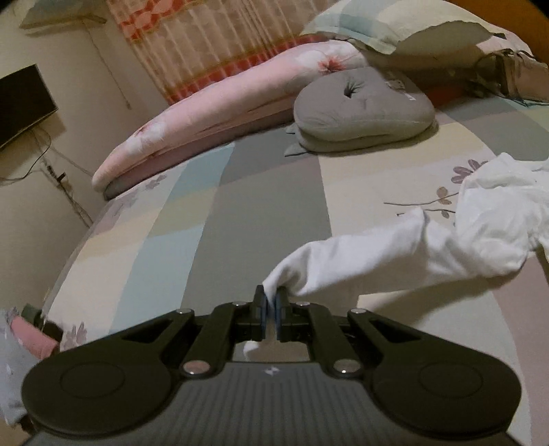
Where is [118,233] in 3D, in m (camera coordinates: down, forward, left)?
(0.007, 0.646, 0.445)

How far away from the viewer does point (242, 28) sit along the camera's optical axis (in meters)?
1.704

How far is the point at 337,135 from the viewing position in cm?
45.0

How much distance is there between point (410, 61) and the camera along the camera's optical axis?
508 millimetres

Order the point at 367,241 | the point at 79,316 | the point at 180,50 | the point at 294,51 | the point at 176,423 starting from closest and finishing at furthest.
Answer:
the point at 176,423
the point at 367,241
the point at 79,316
the point at 294,51
the point at 180,50

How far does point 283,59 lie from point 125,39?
7.441 feet

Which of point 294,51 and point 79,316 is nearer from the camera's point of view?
point 79,316

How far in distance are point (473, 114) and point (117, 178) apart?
122.9 cm

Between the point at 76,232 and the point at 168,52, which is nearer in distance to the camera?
the point at 76,232

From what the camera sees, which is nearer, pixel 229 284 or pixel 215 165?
pixel 229 284

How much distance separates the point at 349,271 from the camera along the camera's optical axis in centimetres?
15.6

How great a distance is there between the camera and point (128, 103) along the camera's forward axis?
6.340 ft

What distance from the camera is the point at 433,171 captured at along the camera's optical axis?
1.168 ft

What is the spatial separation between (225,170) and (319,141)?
26.2 cm

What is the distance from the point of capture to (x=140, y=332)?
7.7 centimetres

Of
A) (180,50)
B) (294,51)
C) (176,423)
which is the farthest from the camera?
(180,50)

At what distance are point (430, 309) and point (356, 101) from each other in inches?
16.64

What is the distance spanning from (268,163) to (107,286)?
1.518ft

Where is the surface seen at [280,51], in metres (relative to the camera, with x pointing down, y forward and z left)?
(-1.582, 1.851, -0.073)

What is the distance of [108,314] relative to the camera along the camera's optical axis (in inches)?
16.08

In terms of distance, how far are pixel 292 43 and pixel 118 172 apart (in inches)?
72.74

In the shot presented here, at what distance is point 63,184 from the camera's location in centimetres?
119.1

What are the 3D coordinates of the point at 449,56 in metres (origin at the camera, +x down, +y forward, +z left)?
(-0.507, 0.472, -0.515)
